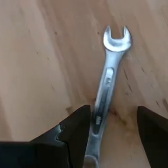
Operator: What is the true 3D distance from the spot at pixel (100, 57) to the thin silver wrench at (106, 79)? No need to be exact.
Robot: Around 2 cm
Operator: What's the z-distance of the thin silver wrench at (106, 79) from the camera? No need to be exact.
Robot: Around 11 cm
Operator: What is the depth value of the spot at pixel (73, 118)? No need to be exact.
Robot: Around 8 cm
